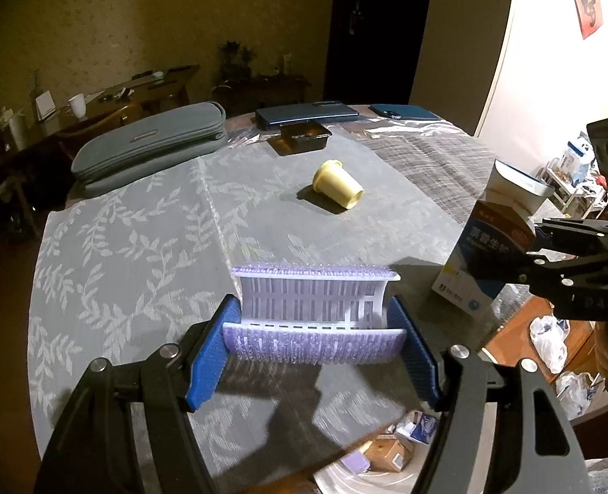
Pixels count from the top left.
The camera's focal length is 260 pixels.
Operator: Identify whichever of point [225, 271] and point [384, 166] lies farther from the camera. Use a full sentence.
Robot: Of point [225, 271] and point [384, 166], the more remote from the camera is point [384, 166].
Operator: Estimate the true distance between point [356, 300] and point [225, 271]. Give it in cm. Round it. Tell me briefly.
Robot: Point [356, 300] and point [225, 271] are 11 cm apart.
Operator: please estimate depth for point [356, 300]
Give it in cm. Round it. Use a full sentence.
Robot: In this image, the depth of point [356, 300] is roughly 10 cm.
Operator: Quick one: depth of point [350, 236]? Give it in cm. Round it. Tell me briefly.
Robot: The distance between the lens and point [350, 236] is 22 cm.
Operator: If I'm looking through this camera, how far away is point [434, 319]? Give it in cm. Round it. Tell me briefly.
Robot: Point [434, 319] appears at a camera distance of 17 cm.
Operator: Find the distance between point [506, 94] and the camera. Give it in cm. Round it. Tell me briefly.
Robot: The camera's distance to point [506, 94] comes out to 47 cm.
